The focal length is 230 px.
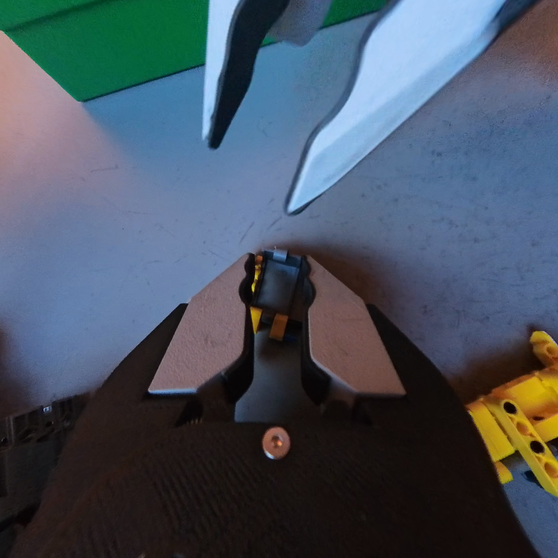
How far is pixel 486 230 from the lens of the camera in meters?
0.155

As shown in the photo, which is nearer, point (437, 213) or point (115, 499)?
point (115, 499)

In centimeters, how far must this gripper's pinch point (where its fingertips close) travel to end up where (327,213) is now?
4.6

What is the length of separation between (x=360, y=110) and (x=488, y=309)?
5.84 inches

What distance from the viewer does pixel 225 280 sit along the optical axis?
10.7 cm

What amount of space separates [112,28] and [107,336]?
199 millimetres

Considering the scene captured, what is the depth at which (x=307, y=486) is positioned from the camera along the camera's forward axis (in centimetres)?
4.4

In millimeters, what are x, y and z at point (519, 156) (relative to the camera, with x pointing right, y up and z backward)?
(169, 86, -165)

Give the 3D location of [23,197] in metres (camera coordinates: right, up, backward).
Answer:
(-0.187, 0.060, -0.172)

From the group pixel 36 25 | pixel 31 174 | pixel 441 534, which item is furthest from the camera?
pixel 31 174

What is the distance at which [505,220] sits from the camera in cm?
15.5

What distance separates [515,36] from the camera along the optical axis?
0.613 ft

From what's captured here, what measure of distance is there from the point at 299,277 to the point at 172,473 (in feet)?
0.377

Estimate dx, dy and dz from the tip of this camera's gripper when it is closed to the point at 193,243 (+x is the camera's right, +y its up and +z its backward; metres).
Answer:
(-0.058, 0.010, -0.008)

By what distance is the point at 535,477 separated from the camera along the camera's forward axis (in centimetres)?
10.7

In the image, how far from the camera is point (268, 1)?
6.9cm

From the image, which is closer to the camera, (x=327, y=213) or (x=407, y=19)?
(x=407, y=19)

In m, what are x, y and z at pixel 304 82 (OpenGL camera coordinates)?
(0.020, 0.156, -0.185)

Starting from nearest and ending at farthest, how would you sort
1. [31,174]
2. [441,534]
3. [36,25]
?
[441,534], [36,25], [31,174]

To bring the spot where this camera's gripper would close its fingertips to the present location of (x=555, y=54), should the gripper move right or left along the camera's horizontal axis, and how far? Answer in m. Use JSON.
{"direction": "right", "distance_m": 0.214}

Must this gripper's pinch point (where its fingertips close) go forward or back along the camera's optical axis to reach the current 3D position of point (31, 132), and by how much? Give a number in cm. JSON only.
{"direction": "forward", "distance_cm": 3.1}

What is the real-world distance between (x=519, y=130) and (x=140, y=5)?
269mm

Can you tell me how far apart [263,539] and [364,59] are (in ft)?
0.339

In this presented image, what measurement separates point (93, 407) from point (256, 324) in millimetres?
85

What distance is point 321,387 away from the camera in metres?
0.071

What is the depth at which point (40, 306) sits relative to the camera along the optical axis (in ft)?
0.505
